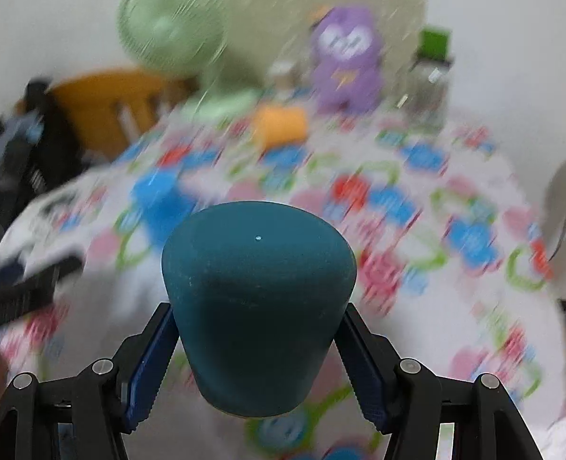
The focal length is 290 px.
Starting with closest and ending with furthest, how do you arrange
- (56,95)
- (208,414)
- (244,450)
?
1. (244,450)
2. (208,414)
3. (56,95)

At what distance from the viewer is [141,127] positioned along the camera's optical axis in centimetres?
78.0

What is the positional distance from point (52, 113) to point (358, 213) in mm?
1022

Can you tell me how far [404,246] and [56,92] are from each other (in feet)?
3.741

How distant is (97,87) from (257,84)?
51.6 centimetres

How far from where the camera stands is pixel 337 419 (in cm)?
18.8

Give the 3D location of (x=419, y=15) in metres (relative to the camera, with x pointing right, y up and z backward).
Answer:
(0.289, 0.429, -0.424)

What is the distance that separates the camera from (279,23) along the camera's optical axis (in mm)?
521

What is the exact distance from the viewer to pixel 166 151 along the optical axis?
19.10 inches

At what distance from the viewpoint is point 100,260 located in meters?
0.316

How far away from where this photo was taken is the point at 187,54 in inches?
16.88

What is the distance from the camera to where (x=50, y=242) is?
0.347 metres

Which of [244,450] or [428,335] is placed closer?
[244,450]

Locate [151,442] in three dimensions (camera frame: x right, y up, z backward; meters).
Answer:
(-0.103, -0.175, -0.173)

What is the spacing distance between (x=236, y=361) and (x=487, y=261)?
311mm

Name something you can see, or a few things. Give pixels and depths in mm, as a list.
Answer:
- dark teal cup (259, 298): 76 mm

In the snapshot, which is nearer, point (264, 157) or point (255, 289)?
point (255, 289)

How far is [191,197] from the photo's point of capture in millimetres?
383
